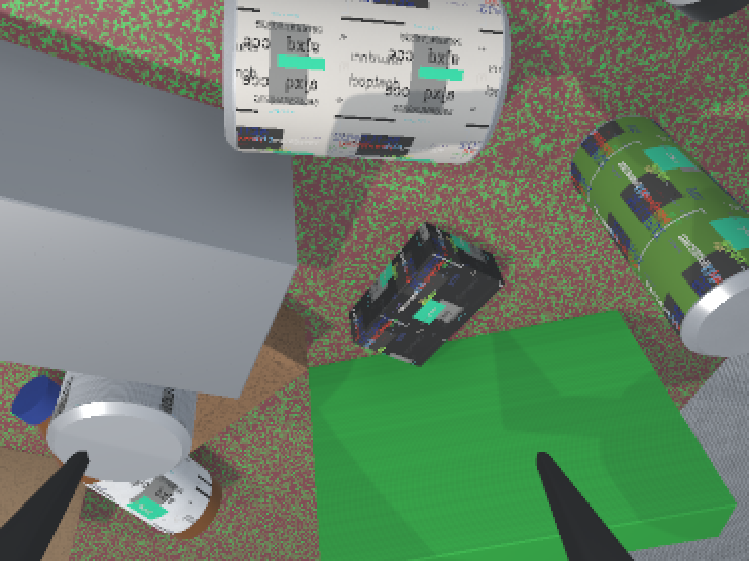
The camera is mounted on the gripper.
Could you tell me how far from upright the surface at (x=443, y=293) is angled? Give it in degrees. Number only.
90
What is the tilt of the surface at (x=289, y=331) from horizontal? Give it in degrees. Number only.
90
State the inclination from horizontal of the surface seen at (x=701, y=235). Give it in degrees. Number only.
90
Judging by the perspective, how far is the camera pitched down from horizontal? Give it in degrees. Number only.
48
